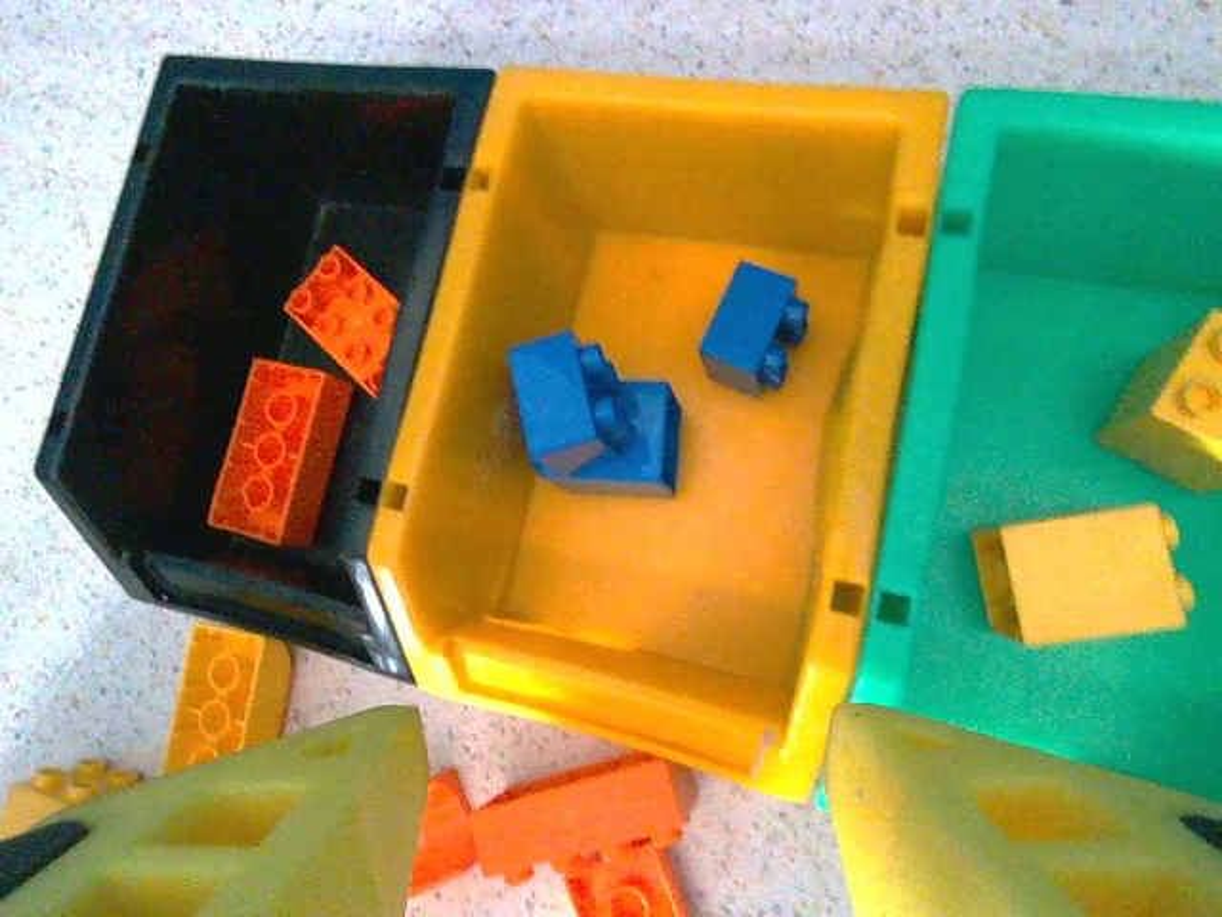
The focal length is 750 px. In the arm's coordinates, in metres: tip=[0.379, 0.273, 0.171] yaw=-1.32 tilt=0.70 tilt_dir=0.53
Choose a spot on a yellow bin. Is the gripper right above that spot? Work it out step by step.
Yellow bin: at (684, 629)
Going straight down, the gripper lands at: (728, 674)
Error right in the picture ≈ -0.015 m
Error up in the picture ≈ 0.013 m
Picture right, in the arm's axes = (cos(yaw), sin(yaw)) = (cos(-1.32), sin(-1.32)) = (0.248, -0.969)
Picture up, in the arm's axes = (-sin(yaw), cos(yaw)) = (0.969, 0.248)
Move = error right × picture right + error up × picture up = -0.015 × (0.248, -0.969) + 0.013 × (0.969, 0.248) = (0.009, 0.018) m
Target = tip + move = (0.379, 0.273) + (0.009, 0.018) = (0.388, 0.291) m
Length of the move = √(0.009² + 0.018²) = 0.02012 m
Lined up (within 0.02 m)? 0.02012 ≥ 0.02, so no
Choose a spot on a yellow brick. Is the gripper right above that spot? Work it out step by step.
Yellow brick: at (1093, 574)
Going straight down, the gripper lands at: (728, 674)
Error right in the picture ≈ 0.095 m
Error up in the picture ≈ 0.026 m
Picture right, in the arm's axes = (cos(yaw), sin(yaw)) = (cos(-1.32), sin(-1.32)) = (0.248, -0.969)
Picture up, in the arm's axes = (-sin(yaw), cos(yaw)) = (0.969, 0.248)
Move = error right × picture right + error up × picture up = 0.095 × (0.248, -0.969) + 0.026 × (0.969, 0.248) = (0.049, -0.086) m
Target = tip + move = (0.379, 0.273) + (0.049, -0.086) = (0.428, 0.187) m
Length of the move = √(0.049² + (-0.086)²) = 0.099 m
Lined up (within 0.02 m)? 0.099 ≥ 0.02, so no
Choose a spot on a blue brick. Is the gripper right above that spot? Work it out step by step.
Blue brick: at (757, 323)
Going straight down, the gripper lands at: (728, 674)
Error right in the picture ≈ 0.014 m
Error up in the picture ≈ 0.103 m
Picture right, in the arm's axes = (cos(yaw), sin(yaw)) = (cos(-1.32), sin(-1.32)) = (0.248, -0.969)
Picture up, in the arm's axes = (-sin(yaw), cos(yaw)) = (0.969, 0.248)
Move = error right × picture right + error up × picture up = 0.014 × (0.248, -0.969) + 0.103 × (0.969, 0.248) = (0.103, 0.012) m
Target = tip + move = (0.379, 0.273) + (0.103, 0.012) = (0.482, 0.285) m
Length of the move = √(0.103² + 0.012²) = 0.104 m
Lined up (within 0.02 m)? 0.104 ≥ 0.02, so no
